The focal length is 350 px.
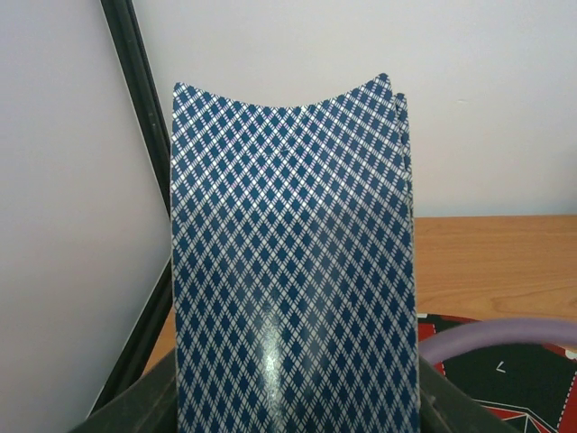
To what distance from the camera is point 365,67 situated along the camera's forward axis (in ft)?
1.616

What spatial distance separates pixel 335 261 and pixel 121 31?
52.5 centimetres

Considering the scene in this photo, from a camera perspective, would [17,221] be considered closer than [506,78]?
Yes

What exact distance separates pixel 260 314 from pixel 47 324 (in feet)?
1.260

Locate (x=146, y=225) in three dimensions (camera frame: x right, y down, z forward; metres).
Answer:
(-0.223, 0.012, 0.564)

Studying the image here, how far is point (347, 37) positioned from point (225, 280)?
1.594 ft

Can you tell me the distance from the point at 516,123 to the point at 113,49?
58.6cm

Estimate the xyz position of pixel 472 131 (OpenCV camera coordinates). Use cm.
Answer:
(28.5, -13.1, 53.3)

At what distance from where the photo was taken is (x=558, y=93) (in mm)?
492

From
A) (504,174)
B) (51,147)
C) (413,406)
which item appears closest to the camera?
(413,406)

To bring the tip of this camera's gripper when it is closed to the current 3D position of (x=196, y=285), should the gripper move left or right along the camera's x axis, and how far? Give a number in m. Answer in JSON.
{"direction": "left", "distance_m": 0.019}

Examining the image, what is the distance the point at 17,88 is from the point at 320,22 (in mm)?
355

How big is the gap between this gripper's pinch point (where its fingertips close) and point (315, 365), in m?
0.029

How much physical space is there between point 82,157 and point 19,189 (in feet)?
0.327

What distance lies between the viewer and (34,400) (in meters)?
0.340

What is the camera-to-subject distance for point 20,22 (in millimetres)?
327

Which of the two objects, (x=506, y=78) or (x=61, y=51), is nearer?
(x=61, y=51)

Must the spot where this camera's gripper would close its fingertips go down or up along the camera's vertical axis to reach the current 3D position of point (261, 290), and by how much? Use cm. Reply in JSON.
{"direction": "up", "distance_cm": 2.1}

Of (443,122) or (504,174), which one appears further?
(504,174)

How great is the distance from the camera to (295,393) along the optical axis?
66 millimetres

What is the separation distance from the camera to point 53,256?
14.44 inches

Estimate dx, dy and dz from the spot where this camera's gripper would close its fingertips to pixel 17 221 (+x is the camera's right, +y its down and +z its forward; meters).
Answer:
(-0.249, -0.031, 0.228)

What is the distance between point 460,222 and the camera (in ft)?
1.931

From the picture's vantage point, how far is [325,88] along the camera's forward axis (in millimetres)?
514

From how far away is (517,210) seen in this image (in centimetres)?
60.6

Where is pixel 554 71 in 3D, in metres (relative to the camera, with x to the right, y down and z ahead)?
(0.368, -0.199, 0.476)

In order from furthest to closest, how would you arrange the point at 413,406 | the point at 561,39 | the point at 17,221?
the point at 561,39 → the point at 17,221 → the point at 413,406
